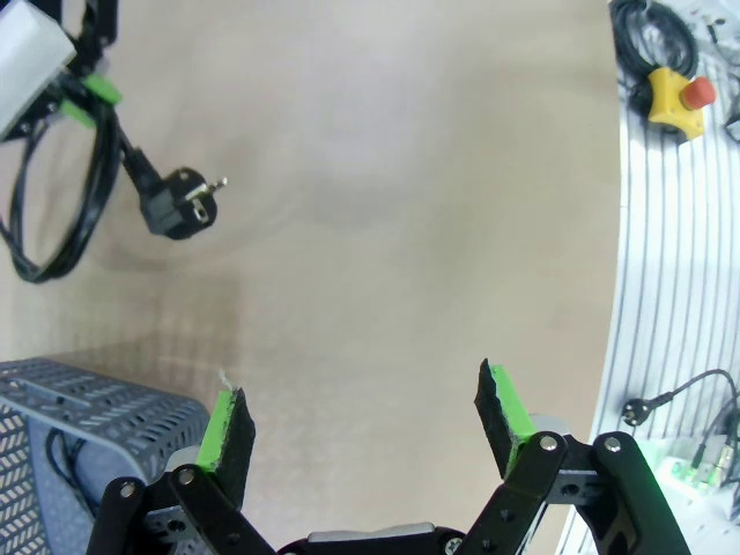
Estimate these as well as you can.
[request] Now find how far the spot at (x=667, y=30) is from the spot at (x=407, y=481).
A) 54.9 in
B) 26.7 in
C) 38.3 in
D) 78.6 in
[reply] B)
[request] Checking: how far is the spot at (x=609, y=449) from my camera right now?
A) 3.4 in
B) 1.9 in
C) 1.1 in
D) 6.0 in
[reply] A)
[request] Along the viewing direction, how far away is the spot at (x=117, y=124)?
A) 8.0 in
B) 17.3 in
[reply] A)
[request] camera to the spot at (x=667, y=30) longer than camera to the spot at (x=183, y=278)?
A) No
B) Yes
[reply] B)
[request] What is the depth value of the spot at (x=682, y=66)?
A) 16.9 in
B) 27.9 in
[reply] A)
